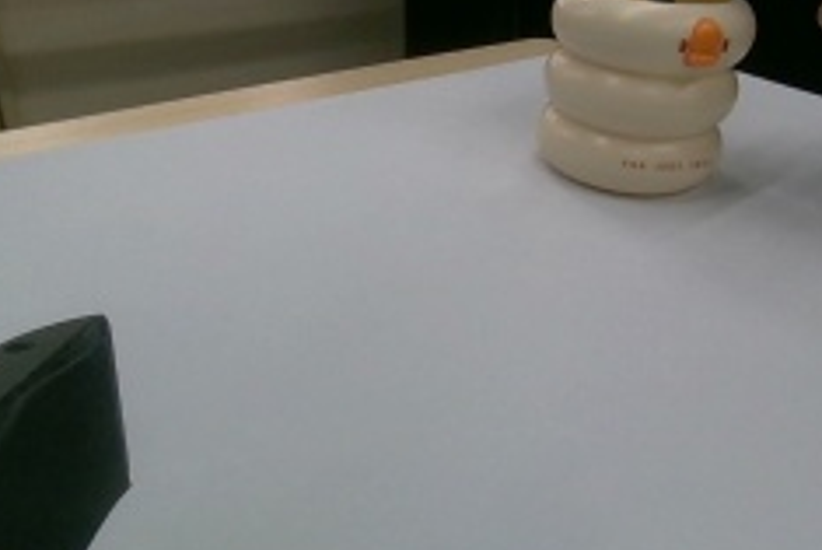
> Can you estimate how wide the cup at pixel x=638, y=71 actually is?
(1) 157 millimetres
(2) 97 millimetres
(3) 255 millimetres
2
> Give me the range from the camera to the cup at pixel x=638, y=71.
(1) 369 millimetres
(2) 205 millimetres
1
